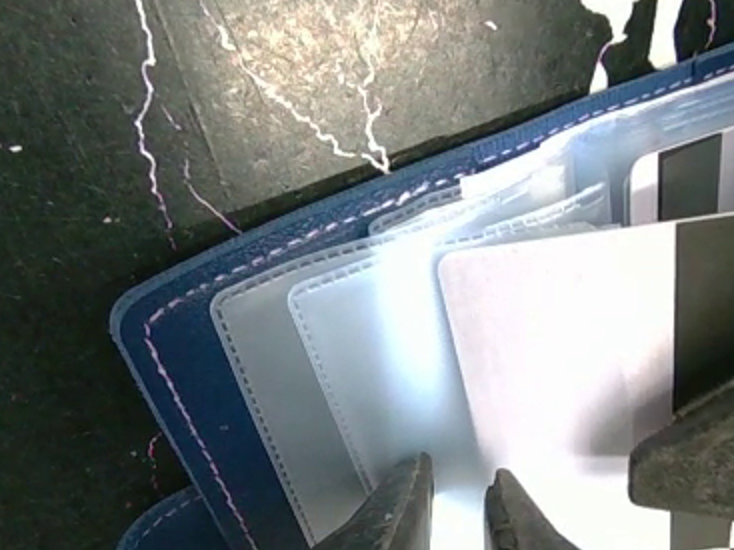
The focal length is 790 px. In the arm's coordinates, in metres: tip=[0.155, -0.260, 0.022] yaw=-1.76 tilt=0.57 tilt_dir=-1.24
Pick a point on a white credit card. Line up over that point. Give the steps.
White credit card: pixel (579, 375)
Spot straight below the gripper: (446, 469)
Error right in the image ≈ 0.021 m
Error up in the image ≈ 0.022 m
Image right, in the arm's axes = (cos(yaw), sin(yaw)) = (cos(-1.76), sin(-1.76)) = (-0.188, -0.982)
Image up, in the arm's axes = (-sin(yaw), cos(yaw)) = (0.982, -0.188)
Move = error right × image right + error up × image up = 0.021 × (-0.188, -0.982) + 0.022 × (0.982, -0.188) = (0.018, -0.025) m
Target = tip + move = (0.155, -0.260) + (0.018, -0.025) = (0.173, -0.285) m
Length of the move = √(0.018² + (-0.025)²) = 0.031 m
Already lined up (within 0.02 m)? 0.031 ≥ 0.02, so no
